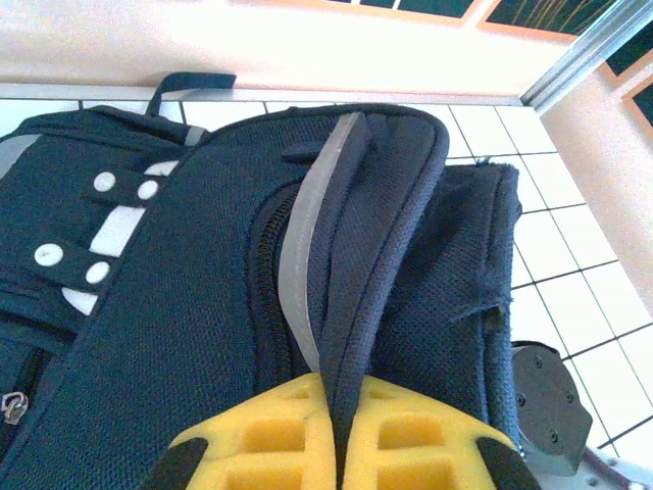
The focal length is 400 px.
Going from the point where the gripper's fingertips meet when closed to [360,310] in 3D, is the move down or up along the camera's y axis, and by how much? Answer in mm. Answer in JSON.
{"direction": "up", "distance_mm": 22}

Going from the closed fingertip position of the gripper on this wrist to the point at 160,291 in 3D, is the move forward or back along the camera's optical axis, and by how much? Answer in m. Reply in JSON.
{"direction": "forward", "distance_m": 0.035}

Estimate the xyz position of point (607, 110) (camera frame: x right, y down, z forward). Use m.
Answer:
(0.465, -0.224, 0.656)

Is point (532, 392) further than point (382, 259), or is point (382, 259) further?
point (532, 392)

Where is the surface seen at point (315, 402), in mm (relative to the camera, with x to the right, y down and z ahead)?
(-2, 29, 76)

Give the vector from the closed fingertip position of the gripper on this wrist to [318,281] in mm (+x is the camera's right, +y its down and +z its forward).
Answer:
(-3, -26, 1)

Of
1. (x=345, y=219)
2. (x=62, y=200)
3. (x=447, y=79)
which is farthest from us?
(x=447, y=79)

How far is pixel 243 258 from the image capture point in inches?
4.95

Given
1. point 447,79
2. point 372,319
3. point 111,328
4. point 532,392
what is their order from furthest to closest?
1. point 447,79
2. point 532,392
3. point 111,328
4. point 372,319

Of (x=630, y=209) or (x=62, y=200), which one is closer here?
(x=62, y=200)

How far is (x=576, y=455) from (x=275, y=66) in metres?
0.483

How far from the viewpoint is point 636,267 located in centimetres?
64.1

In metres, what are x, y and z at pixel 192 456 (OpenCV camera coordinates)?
(-0.019, 0.031, 0.059)

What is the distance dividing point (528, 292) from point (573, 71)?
1.369 ft

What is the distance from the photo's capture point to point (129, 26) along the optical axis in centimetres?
39.9

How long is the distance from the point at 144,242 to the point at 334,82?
1.580 feet

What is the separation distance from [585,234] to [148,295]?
67.1 cm

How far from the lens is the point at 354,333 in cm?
7.4

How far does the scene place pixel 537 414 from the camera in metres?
0.213

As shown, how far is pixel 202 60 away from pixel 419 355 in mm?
471

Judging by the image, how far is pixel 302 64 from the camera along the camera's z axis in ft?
1.680

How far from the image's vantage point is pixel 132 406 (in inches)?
4.44

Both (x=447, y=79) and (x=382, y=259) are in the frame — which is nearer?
(x=382, y=259)

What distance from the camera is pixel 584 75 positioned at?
67.2 cm

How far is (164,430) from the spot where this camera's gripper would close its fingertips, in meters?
0.049

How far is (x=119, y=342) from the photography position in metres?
0.123

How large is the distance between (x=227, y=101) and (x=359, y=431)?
1.578 ft
